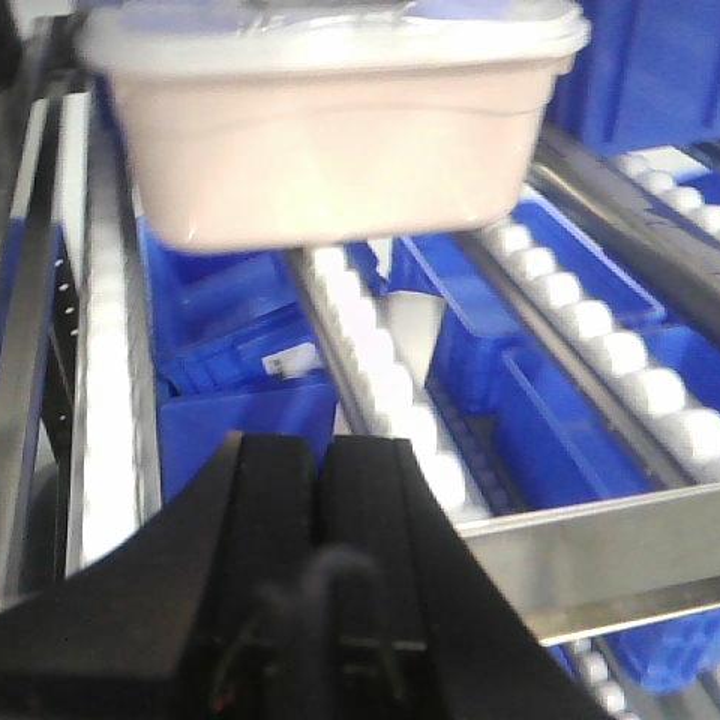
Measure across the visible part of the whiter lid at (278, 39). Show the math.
Real size ≈ 29.1 cm
Opposite edges: (84, 39), (587, 39)
Size in pixels = 587 − 84 = 503 px
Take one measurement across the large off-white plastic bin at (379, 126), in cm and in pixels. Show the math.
Real size ≈ 26.1 cm
Opposite edges: (125, 126), (537, 126)
Size in pixels = 537 − 125 = 412 px
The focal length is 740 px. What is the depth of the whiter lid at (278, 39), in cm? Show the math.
Distance = focal length × real size / size in pixels = 740 × 29.1 / 503 = 42.8 cm
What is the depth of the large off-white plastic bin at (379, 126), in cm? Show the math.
Distance = focal length × real size / size in pixels = 740 × 26.1 / 412 = 46.9 cm
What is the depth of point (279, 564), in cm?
8.6
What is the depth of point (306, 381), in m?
1.055
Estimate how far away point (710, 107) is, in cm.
66.5
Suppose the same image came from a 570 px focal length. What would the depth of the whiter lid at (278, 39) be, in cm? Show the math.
Distance = focal length × real size / size in pixels = 570 × 29.1 / 503 = 33.0 cm
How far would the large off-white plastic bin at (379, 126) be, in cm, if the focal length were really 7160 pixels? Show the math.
Distance = focal length × real size / size in pixels = 7160 × 26.1 / 412 = 453.6 cm
